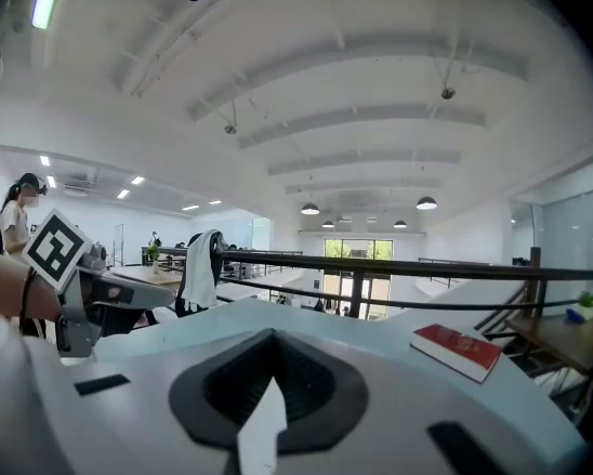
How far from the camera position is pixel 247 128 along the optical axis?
3.337m

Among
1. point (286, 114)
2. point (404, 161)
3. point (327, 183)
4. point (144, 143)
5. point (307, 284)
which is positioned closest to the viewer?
point (144, 143)

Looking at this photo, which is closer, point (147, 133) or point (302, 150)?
point (147, 133)

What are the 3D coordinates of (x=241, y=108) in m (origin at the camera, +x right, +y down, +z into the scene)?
(-1.020, -2.589, 2.719)

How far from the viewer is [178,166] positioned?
2569mm

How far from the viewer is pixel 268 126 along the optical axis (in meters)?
3.355

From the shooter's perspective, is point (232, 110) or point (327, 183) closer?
point (232, 110)

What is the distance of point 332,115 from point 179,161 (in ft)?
10.556

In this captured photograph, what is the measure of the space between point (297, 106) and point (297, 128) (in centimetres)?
52.4

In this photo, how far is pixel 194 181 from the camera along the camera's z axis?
9.568ft

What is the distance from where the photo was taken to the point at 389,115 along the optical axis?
2679 millimetres

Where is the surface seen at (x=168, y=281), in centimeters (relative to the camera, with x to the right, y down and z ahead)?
(-103.0, 34.5, 106.0)

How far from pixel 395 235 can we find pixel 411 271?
235.04 inches

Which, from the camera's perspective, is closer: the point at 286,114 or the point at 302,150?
the point at 286,114

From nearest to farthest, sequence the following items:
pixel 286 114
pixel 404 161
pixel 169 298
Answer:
pixel 169 298 < pixel 286 114 < pixel 404 161

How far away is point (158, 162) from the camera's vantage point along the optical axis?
2212 millimetres

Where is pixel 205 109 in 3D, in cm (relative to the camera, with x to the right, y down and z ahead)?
(-163.7, -244.4, 239.2)

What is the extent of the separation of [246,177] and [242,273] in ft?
8.840

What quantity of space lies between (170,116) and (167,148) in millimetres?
640

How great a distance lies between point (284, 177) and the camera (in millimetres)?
5483

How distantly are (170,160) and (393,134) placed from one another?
15.687 ft

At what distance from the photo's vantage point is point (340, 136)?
3.661m

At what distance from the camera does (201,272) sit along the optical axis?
0.883 m
